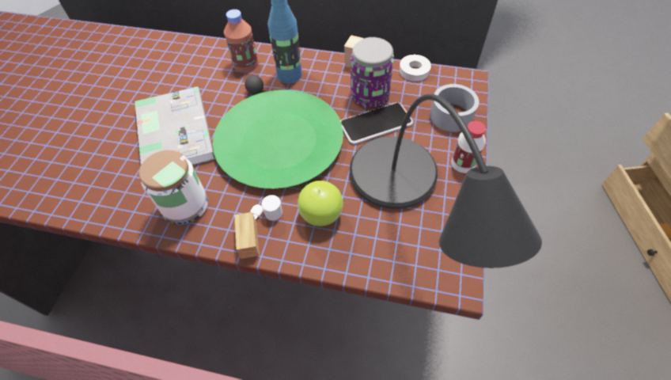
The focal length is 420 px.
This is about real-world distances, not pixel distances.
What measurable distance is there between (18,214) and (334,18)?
926 millimetres

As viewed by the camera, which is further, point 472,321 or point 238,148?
point 472,321

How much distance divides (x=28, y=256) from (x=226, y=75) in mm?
1041

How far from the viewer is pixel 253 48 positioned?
0.968 m

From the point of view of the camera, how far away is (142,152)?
2.734 ft

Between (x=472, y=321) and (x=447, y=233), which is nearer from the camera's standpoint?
(x=447, y=233)

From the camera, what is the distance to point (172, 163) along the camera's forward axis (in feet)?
2.269

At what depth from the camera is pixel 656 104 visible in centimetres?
211.4

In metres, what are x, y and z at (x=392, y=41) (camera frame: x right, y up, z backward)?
(0.172, 0.446, -1.255)

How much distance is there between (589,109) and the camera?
2103 millimetres

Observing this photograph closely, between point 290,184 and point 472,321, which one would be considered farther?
point 472,321

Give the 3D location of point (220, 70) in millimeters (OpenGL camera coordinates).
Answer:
(-277, 286, -1004)

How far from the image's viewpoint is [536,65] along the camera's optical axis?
2301mm

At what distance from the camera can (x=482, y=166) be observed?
47.7 cm

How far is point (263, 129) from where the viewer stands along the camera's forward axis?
2.912ft

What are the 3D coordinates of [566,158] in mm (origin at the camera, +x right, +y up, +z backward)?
(1066, 144, -1931)

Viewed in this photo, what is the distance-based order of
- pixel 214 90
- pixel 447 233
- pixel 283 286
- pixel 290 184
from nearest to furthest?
pixel 447 233 → pixel 290 184 → pixel 214 90 → pixel 283 286

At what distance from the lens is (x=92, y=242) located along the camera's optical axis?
5.699 ft

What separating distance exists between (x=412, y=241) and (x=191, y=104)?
0.553m

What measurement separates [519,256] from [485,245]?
0.038 metres

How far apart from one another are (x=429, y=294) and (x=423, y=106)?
1.414ft

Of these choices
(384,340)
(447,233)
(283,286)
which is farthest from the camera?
(283,286)

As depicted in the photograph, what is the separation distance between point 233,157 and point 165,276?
1.018m
